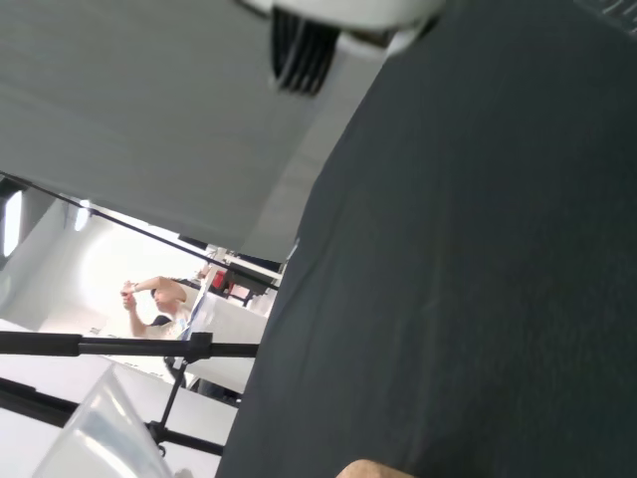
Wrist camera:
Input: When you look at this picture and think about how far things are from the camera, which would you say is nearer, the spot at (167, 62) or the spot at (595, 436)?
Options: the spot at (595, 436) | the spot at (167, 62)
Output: the spot at (595, 436)
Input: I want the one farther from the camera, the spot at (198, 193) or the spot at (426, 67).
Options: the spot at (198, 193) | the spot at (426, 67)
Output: the spot at (198, 193)
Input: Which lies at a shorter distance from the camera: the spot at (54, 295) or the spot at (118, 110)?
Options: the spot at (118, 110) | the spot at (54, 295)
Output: the spot at (118, 110)
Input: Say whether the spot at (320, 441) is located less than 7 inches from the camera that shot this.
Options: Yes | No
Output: No
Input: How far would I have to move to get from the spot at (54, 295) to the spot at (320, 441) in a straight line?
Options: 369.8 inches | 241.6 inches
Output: 241.6 inches
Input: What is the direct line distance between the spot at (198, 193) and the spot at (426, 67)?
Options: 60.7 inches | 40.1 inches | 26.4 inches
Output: 40.1 inches
